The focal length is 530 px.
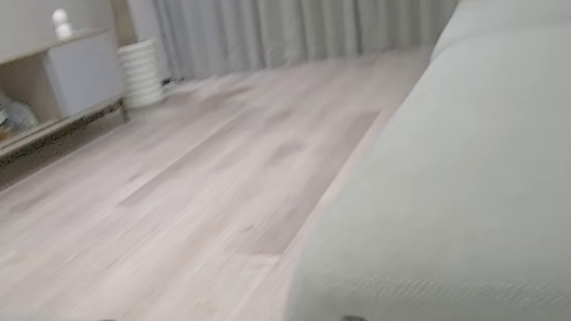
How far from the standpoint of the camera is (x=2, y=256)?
152.8cm

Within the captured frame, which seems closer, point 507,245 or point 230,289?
point 507,245

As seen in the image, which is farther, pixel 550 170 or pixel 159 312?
pixel 159 312

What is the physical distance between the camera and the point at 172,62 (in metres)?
4.047

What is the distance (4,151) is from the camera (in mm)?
2244

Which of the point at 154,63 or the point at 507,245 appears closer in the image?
the point at 507,245

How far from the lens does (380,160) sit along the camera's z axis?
0.707 m

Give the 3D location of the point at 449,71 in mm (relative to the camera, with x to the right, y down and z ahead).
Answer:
(288, -149, 1053)

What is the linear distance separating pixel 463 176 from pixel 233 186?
1224mm

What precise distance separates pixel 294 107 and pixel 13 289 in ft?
5.295

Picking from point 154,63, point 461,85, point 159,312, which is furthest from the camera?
point 154,63

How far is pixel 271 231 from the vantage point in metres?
1.381

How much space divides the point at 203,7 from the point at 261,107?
139.6 cm

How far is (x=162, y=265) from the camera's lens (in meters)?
1.294

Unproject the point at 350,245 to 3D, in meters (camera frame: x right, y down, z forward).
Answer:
(0.063, 0.082, 0.518)

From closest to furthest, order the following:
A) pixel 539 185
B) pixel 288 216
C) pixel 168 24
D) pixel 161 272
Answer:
pixel 539 185
pixel 161 272
pixel 288 216
pixel 168 24

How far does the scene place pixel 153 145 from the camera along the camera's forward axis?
8.031 ft

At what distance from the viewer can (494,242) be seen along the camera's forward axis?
1.533 ft

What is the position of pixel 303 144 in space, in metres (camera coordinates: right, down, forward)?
(0.062, -0.053, 2.057)

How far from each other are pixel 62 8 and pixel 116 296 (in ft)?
7.888

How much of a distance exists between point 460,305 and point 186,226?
45.16 inches

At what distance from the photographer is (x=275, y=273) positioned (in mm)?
1167

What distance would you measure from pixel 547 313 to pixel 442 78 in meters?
0.660
